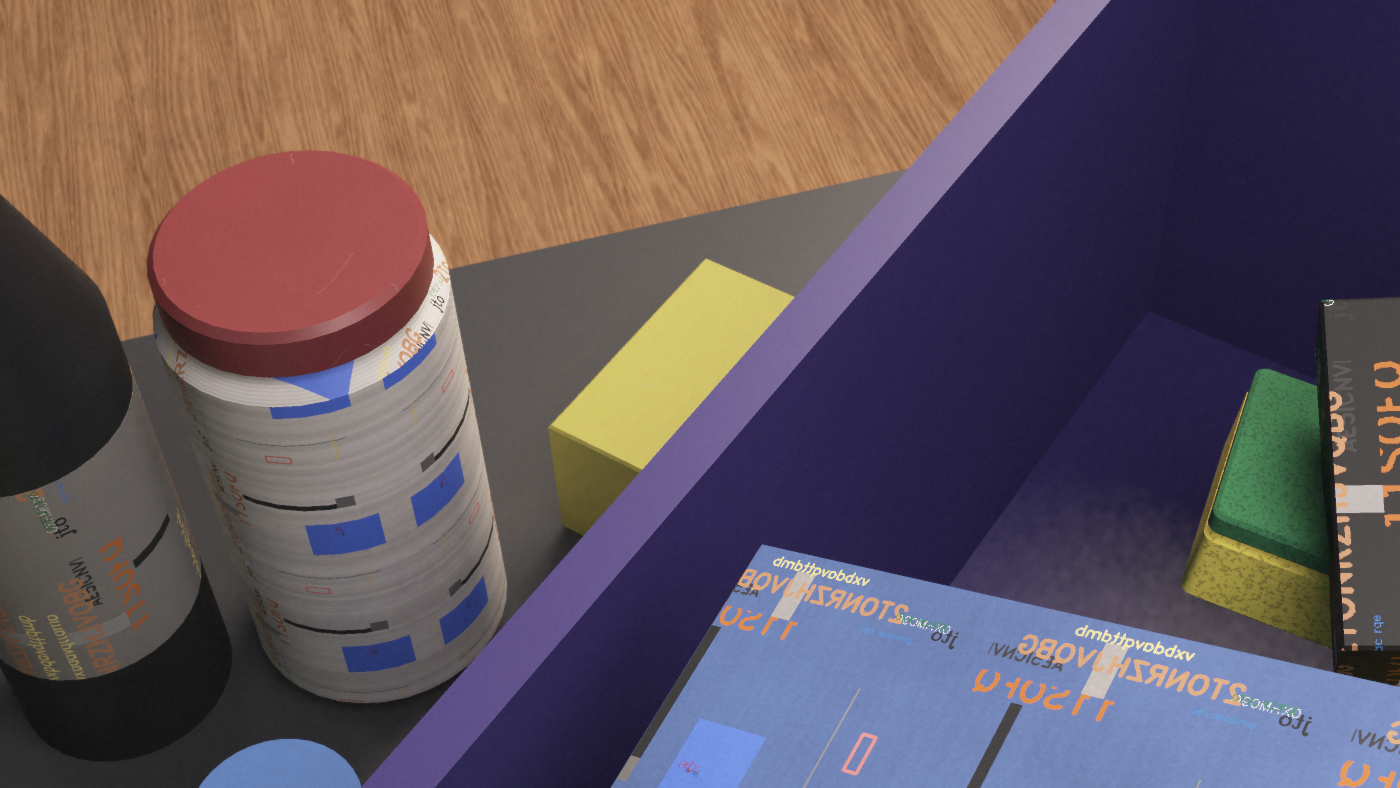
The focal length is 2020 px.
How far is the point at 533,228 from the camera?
158.5 centimetres

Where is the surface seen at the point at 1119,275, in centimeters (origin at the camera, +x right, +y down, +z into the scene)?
(12.6, -3.6, 60.9)

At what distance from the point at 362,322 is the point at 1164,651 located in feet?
0.717

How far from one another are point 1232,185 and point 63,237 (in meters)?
1.200

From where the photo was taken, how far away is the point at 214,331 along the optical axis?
463mm

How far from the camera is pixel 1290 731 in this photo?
30.1cm

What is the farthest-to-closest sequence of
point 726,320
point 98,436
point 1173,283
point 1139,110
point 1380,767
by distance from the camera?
point 1173,283 > point 726,320 > point 1139,110 > point 98,436 > point 1380,767

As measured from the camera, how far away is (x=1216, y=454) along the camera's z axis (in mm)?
615

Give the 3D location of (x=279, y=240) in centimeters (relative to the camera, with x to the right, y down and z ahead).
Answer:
(-10.0, -3.7, 48.2)

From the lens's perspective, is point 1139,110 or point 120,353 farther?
point 1139,110

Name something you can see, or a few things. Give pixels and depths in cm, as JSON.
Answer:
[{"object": "jar", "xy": [332, 419], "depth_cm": 47.8}]

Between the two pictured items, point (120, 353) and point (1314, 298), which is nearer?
point (120, 353)

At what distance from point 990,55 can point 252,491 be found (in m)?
1.294

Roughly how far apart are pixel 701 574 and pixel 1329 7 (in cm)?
25.2

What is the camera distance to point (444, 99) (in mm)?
1697

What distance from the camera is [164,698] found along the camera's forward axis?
1.810ft

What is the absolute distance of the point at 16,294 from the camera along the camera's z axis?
0.454m

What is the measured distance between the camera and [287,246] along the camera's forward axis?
0.480m
